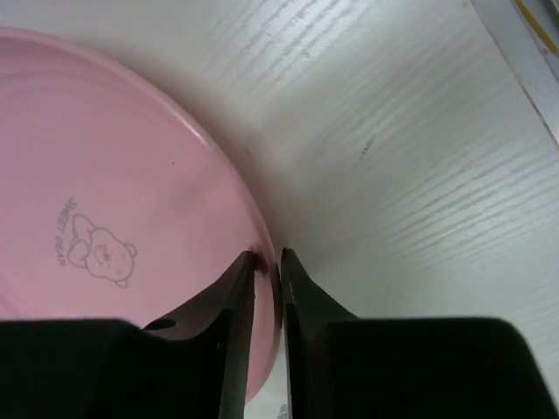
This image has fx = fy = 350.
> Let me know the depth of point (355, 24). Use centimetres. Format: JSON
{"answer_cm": 11.7}
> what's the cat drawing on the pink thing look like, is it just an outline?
it's a bear, not a cat, and yes, just an outline
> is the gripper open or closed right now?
looks closed, or nearly so
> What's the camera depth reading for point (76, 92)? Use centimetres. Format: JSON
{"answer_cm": 14.0}
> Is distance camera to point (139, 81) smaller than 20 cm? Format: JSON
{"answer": true}
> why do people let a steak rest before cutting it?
resting helps the meat hold on to its juices so less runs out when you slice it.
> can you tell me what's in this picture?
a black gripper is at the rim of a round pink item with a small bear drawing and some lettering on it, resting on a pale wood-grain surface.
